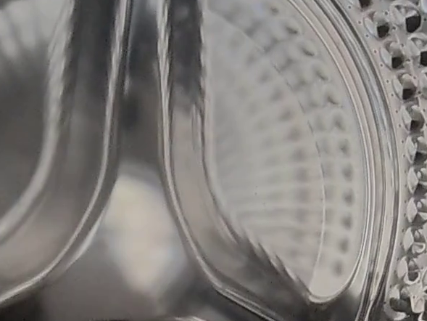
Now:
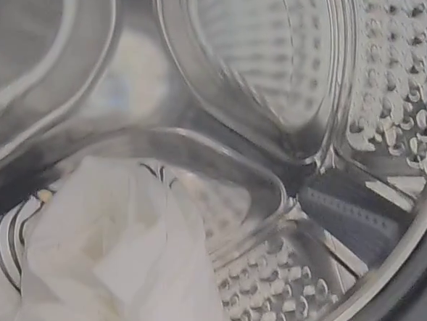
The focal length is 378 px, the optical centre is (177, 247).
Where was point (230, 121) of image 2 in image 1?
[249, 299]
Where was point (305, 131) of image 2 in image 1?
[335, 305]
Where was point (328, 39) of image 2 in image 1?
[365, 195]
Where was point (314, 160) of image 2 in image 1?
out of view
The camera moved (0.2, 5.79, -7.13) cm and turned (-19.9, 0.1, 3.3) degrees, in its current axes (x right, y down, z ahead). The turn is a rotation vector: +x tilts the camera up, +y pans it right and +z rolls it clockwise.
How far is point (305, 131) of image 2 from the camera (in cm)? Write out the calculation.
Same point in image 1: (335, 305)
Lens distortion: too large to triangulate
Depth by eye ≈ 38.4 cm
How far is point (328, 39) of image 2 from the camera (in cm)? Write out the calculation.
Same point in image 1: (365, 195)
Lens distortion: too large to triangulate
Depth by eye ≈ 33.8 cm
